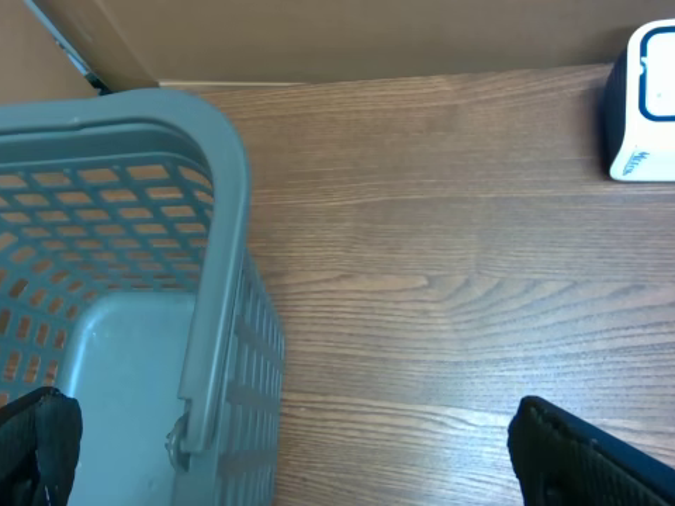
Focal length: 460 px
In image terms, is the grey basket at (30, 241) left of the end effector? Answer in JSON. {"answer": true}
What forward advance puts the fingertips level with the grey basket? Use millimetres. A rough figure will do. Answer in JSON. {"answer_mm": 280}
